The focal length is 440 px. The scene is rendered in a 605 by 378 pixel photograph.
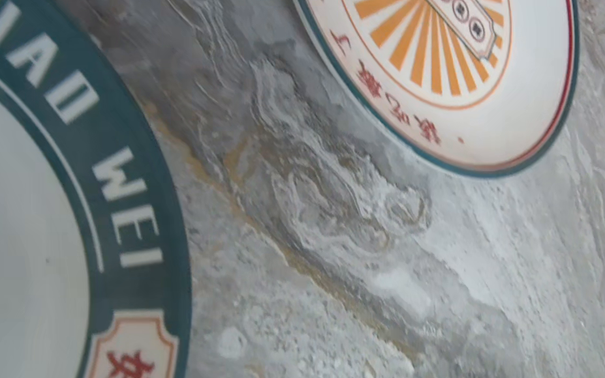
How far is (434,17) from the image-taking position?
22.5cm

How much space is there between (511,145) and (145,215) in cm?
17.8

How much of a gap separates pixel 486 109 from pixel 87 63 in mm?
186

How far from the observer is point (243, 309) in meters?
0.163

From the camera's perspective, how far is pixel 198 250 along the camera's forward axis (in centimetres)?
16.0

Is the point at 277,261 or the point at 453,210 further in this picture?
the point at 453,210

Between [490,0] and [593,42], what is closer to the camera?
[490,0]

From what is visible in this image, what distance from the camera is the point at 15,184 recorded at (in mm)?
134

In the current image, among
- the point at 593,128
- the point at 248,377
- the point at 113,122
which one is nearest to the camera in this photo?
the point at 113,122

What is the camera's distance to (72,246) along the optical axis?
0.445 ft

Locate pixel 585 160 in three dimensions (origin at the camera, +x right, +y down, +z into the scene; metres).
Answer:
(0.196, -0.018, 0.280)

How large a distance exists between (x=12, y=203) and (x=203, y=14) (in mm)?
88

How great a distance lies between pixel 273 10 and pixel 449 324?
15.6cm

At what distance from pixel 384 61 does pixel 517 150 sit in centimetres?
8.4

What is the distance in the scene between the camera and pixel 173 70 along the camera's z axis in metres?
0.167

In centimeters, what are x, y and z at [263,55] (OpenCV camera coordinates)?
(-1.4, -4.9, 18.4)

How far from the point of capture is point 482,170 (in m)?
0.199

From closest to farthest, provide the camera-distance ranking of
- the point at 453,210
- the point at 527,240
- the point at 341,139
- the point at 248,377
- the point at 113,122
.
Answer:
1. the point at 113,122
2. the point at 248,377
3. the point at 341,139
4. the point at 453,210
5. the point at 527,240

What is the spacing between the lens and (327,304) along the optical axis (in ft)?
0.584

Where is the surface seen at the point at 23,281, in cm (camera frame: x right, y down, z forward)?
(-7.5, 2.4, 13.2)

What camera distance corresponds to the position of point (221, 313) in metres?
0.160

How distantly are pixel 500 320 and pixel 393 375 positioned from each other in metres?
0.075
